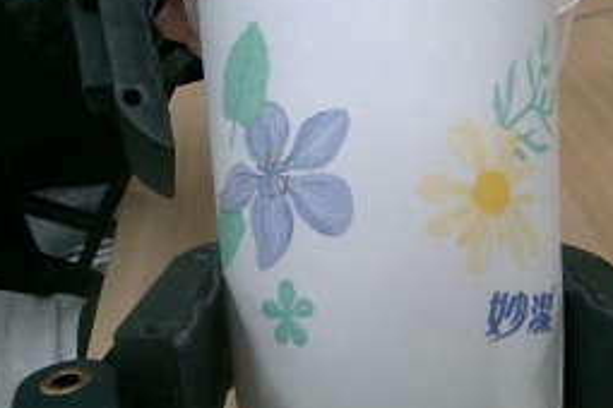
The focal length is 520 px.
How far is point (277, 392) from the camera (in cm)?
7.9
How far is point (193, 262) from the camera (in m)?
0.09
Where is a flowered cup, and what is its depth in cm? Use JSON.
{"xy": [381, 66], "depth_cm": 7.0}
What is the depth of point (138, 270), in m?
0.31
